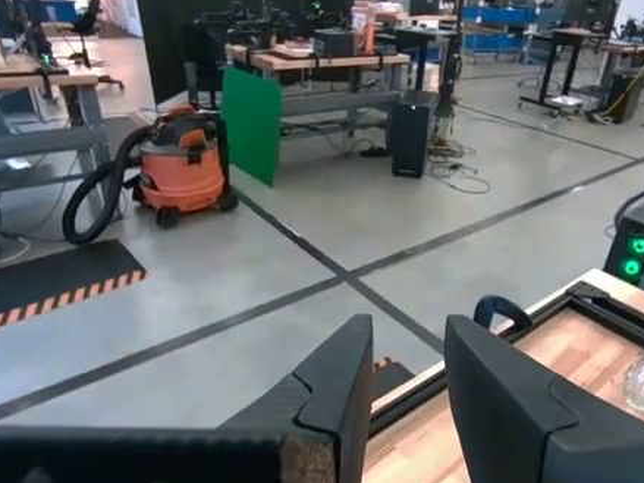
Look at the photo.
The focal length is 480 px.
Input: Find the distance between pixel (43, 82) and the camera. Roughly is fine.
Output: 246 centimetres
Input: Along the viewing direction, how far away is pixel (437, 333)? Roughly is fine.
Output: 209 centimetres
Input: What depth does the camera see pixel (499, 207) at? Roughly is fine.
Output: 332 centimetres
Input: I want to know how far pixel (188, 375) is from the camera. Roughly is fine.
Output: 185 centimetres
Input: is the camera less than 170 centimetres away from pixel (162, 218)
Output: no
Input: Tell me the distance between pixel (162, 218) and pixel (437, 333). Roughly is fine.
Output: 181 centimetres
